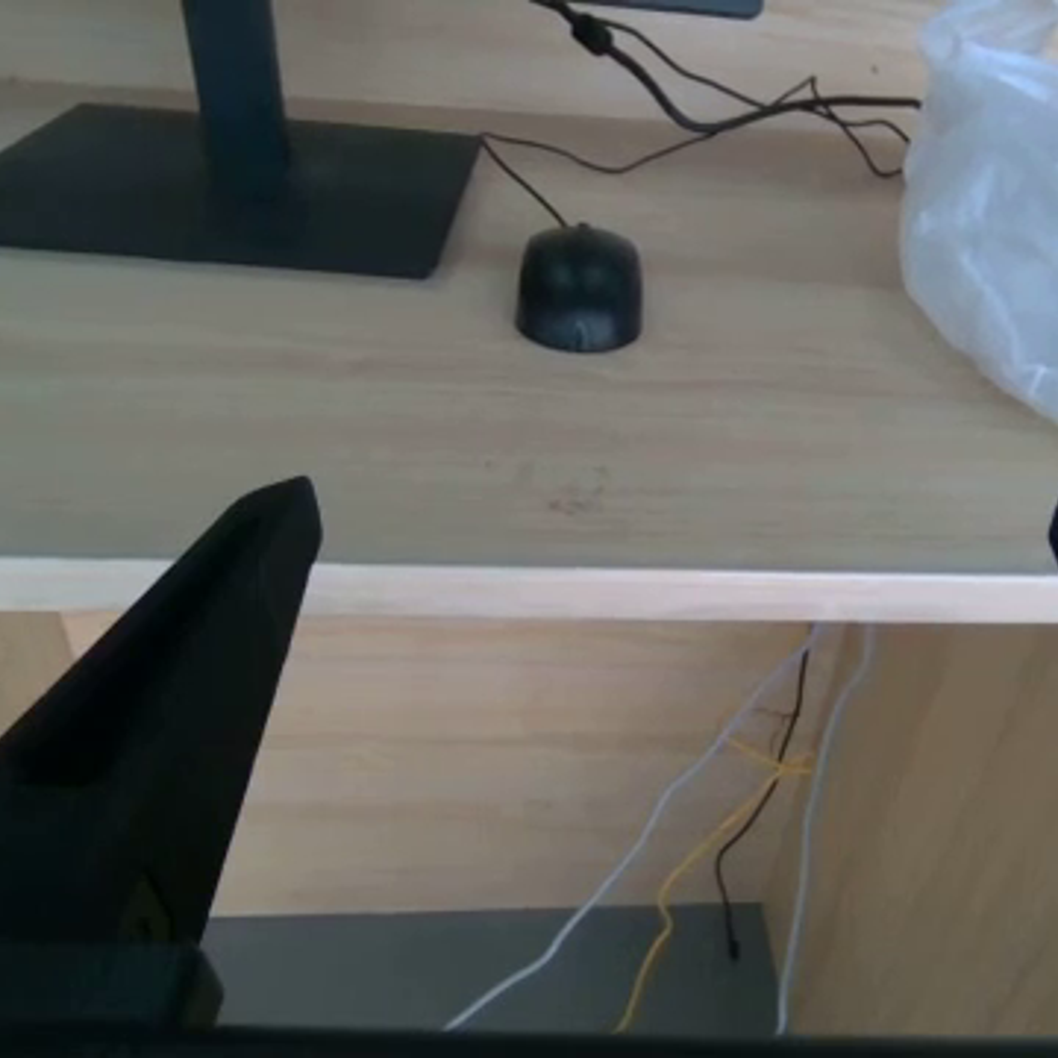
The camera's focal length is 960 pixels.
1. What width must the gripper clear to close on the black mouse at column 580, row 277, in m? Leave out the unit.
0.049
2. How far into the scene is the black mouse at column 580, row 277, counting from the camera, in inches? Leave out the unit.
15.1
